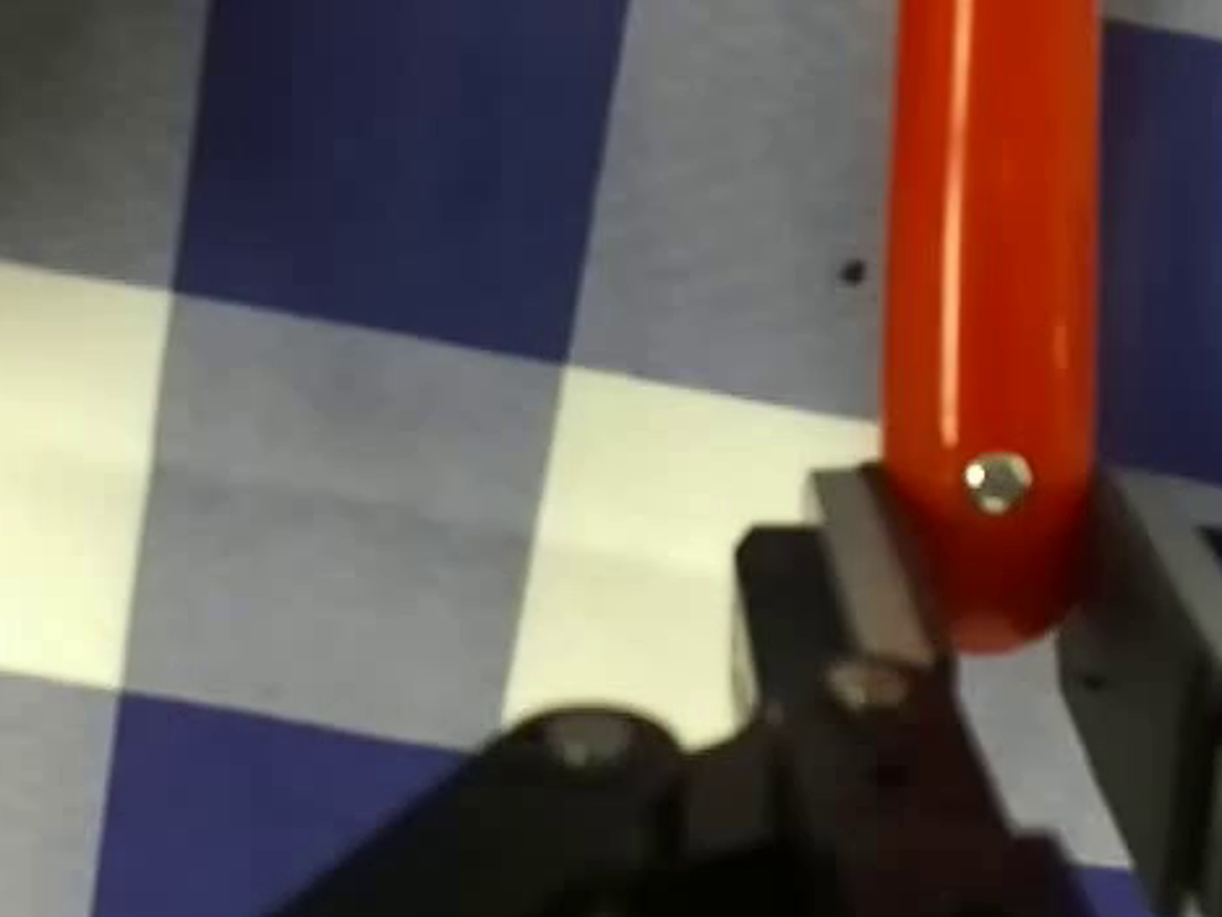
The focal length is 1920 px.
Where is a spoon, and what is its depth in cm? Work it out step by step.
Pixel: (993, 105)
Edges: (900, 48), (1101, 52)
Size in pixels = sqrt((1101 - 900)^2 + (52 - 48)^2) = 201 px
Physical size: about 1.5 cm
Distance from the camera = focal length * physical size / size in pixels = 1920 * 1.5 / 201 = 14.3 cm
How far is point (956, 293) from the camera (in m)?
0.147
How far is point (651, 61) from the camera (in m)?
0.185
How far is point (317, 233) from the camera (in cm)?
18.9
